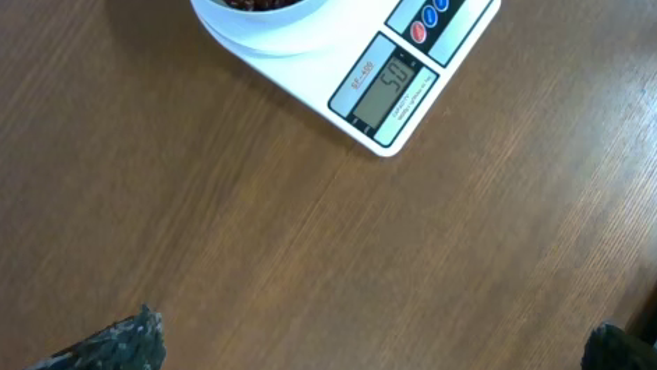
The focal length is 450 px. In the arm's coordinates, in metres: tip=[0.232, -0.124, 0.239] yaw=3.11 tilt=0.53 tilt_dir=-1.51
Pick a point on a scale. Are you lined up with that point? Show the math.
Scale: pixel (366, 56)
Where the gripper would land: (397, 252)
Gap right in the image ≈ -0.023 m
Gap up in the image ≈ 0.143 m
Image right, in the arm's axes = (cos(yaw), sin(yaw)) = (cos(3.11), sin(3.11)) = (-1.000, 0.032)
Image up, in the arm's axes = (-sin(yaw), cos(yaw)) = (-0.032, -1.000)
Move = gap right * image right + gap up * image up = -0.023 * (-1.000, 0.032) + 0.143 * (-0.032, -1.000) = (0.018, -0.144) m
Target = tip + move = (0.232, -0.124) + (0.018, -0.144) = (0.250, -0.268) m
Length of the move = sqrt(0.018^2 + (-0.144)^2) = 0.145 m
Lined up (within 0.02 m)? 0.145 >= 0.02, so no
